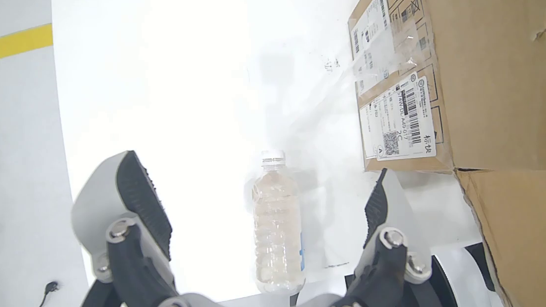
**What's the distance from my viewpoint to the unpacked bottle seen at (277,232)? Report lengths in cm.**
28.3

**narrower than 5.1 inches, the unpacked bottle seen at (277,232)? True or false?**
true

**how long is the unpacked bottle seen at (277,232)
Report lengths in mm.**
168

